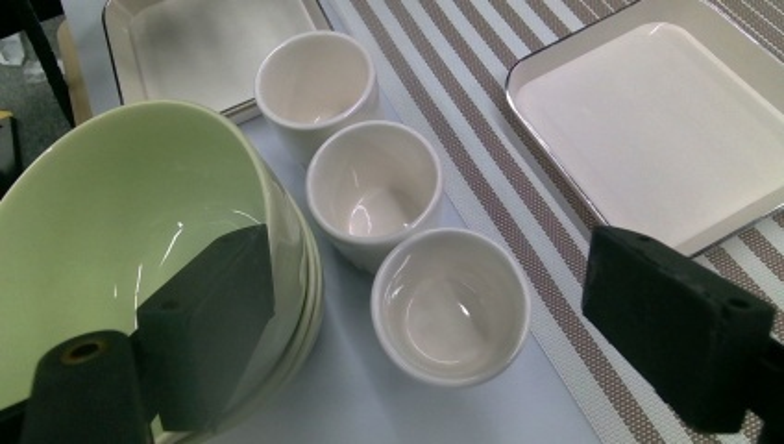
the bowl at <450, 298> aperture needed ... 6.1 cm
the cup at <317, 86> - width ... 6.1 cm
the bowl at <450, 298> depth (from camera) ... 21.9 cm
